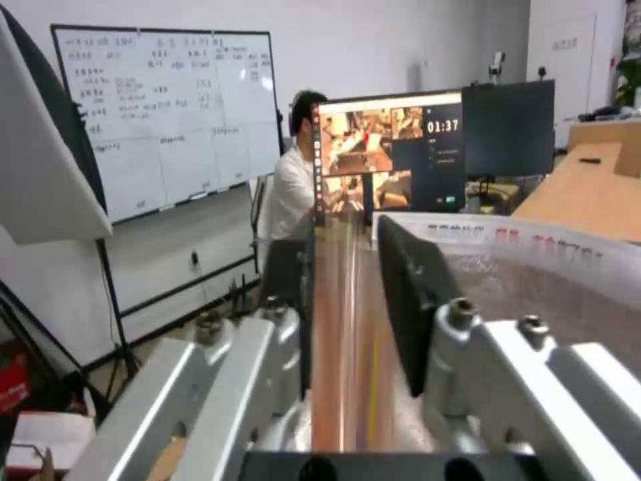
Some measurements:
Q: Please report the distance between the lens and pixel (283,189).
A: 192.8 centimeters
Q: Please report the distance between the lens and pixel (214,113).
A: 269.3 centimeters
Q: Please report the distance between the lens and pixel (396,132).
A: 130.3 centimeters
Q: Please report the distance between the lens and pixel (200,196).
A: 267.1 centimeters
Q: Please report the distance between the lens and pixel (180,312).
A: 278.6 centimeters
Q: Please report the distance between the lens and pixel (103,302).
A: 241.4 centimeters
